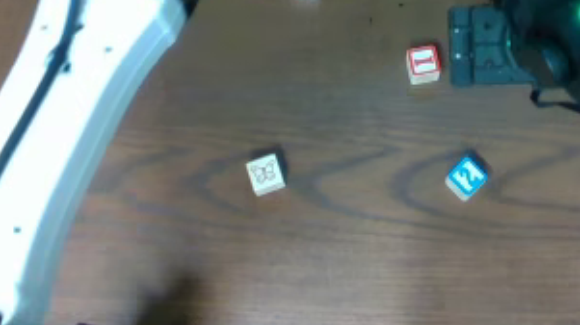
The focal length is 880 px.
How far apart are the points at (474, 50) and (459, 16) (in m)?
0.037
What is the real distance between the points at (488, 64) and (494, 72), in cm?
0.8
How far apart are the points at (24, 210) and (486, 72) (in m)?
0.396
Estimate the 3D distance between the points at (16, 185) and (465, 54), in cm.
40.4
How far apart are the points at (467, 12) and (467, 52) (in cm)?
3.4
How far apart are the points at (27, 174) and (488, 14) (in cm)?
39.9
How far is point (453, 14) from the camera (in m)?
0.731
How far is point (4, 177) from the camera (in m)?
0.412
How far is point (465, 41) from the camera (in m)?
0.731
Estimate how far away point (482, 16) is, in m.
0.711
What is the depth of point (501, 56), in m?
0.711
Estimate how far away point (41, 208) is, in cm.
41.2
